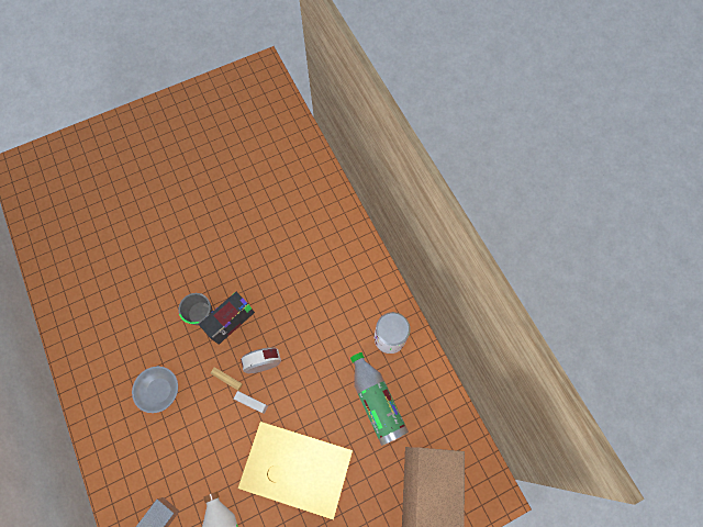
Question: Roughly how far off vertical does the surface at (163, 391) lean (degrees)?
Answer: 89

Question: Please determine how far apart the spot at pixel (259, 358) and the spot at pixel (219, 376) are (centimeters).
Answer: 12.7

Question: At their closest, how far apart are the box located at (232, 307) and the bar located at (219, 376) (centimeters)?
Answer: 5.3

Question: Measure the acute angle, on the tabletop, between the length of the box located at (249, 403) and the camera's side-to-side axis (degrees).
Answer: 25

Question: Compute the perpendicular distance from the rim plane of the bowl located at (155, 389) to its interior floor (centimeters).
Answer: 2.4

